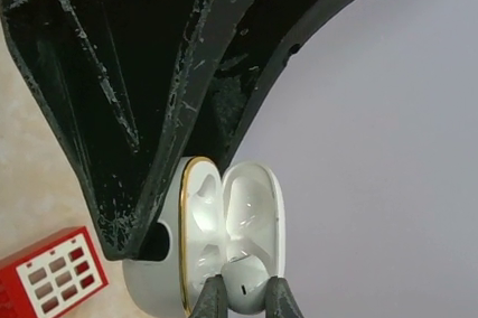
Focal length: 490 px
Camera-to-red block range?
[A] 854mm
[B] 423mm
B
Camera-to-charging case at (223, 209) range?
[A] 162mm
[B] 97mm
A
distance left right from fingers to the red block?
[A] 185mm left
[B] 185mm right
A
